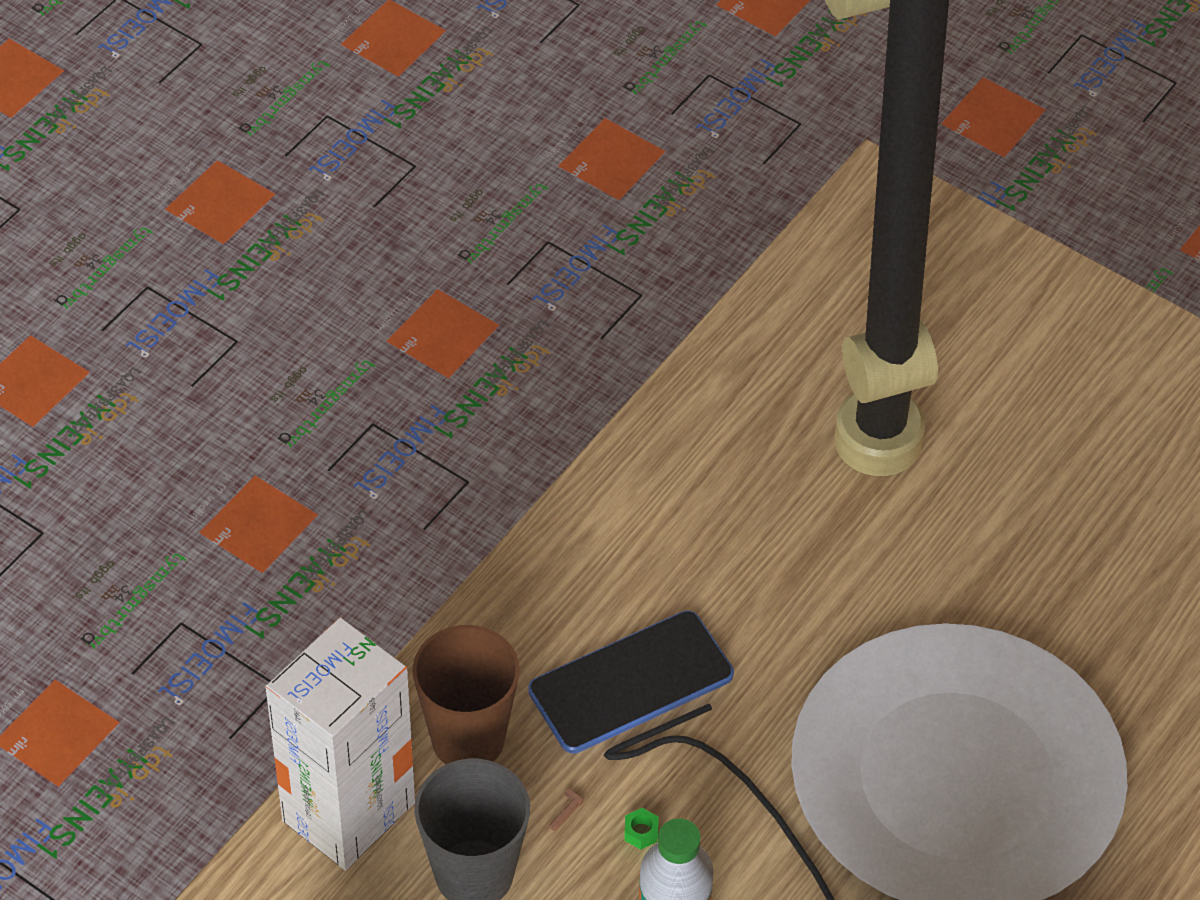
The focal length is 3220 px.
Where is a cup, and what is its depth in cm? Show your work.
Pixel: (466, 691)
Opposite edges: (464, 625), (469, 758)
Apparent span = sqrt((469 - 464)^2 + (758 - 625)^2) = 133 px
Actual span: about 10.3 cm
Depth = focal length * actual span / apparent span = 3220 * 10.3 / 133 = 249.4 cm
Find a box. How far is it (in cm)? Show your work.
Pixel: (342, 742)
Opposite edges: (274, 752), (410, 735)
Apparent span = sqrt((410 - 274)^2 + (752 - 735)^2) = 137 px
Actual span: about 10.2 cm
Depth = focal length * actual span / apparent span = 3220 * 10.2 / 137 = 239.7 cm
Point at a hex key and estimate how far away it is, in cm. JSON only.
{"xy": [568, 809], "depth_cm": 249.0}
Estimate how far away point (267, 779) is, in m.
3.31
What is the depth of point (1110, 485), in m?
2.69
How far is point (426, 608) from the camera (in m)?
3.44
